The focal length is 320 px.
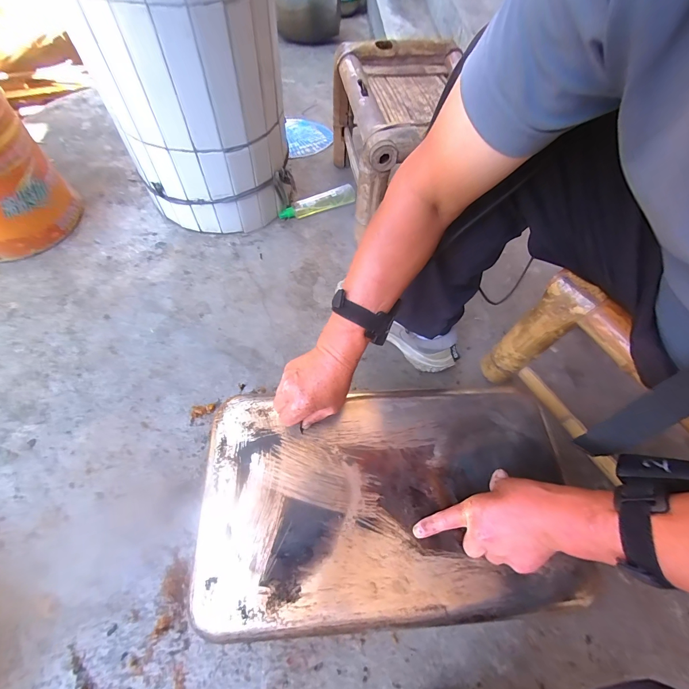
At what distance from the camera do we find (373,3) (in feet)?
5.240

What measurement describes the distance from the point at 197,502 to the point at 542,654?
60.2 centimetres

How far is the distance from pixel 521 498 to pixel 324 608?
0.252m

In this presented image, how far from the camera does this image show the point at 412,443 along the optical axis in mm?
464

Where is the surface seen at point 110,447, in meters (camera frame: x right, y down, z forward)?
(-0.424, 0.187, 0.585)

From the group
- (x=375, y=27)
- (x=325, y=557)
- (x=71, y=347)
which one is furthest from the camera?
(x=375, y=27)

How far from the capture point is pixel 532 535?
13.49 inches

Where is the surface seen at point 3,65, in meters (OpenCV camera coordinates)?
(-1.416, -1.158, 1.342)

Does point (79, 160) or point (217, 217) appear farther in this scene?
point (79, 160)

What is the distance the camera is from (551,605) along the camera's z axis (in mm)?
392

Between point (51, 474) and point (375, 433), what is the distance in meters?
0.561

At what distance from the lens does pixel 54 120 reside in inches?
40.99

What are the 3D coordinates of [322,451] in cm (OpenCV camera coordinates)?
(-3.1, 14.8, 44.9)

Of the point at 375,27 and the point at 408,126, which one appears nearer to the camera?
the point at 408,126

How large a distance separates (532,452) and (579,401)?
31.5 cm

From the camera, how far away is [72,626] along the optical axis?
0.466 metres

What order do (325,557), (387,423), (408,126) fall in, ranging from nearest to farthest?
(325,557) → (387,423) → (408,126)

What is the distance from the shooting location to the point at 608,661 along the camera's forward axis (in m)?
0.503

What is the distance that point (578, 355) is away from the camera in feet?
2.310

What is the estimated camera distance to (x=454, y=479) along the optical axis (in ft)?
1.456

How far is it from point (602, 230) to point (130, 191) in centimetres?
108.2
